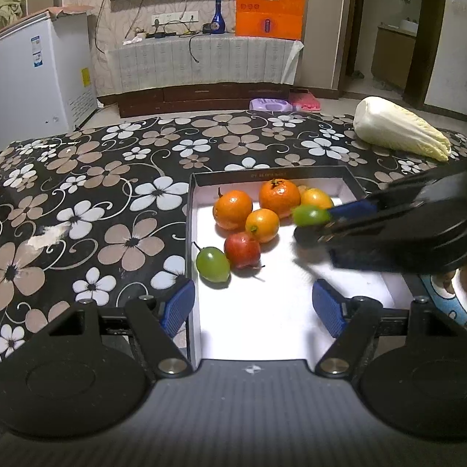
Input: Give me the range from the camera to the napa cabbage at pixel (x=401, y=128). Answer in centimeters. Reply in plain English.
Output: In this image, the depth of the napa cabbage at pixel (x=401, y=128) is roughly 39.8 centimeters.
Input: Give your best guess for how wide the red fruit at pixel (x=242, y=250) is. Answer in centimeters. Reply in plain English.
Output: From the image, the width of the red fruit at pixel (x=242, y=250) is estimated at 3.0 centimeters.
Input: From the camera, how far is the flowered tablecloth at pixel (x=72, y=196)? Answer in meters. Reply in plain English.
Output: In camera coordinates, the flowered tablecloth at pixel (x=72, y=196) has a depth of 0.308 meters.
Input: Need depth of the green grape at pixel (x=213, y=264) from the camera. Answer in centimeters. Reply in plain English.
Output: From where the picture was taken, the green grape at pixel (x=213, y=264) is about 21.6 centimeters away.
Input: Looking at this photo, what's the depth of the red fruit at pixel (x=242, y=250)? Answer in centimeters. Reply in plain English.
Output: Seen from the camera, the red fruit at pixel (x=242, y=250) lies at a depth of 22.2 centimeters.
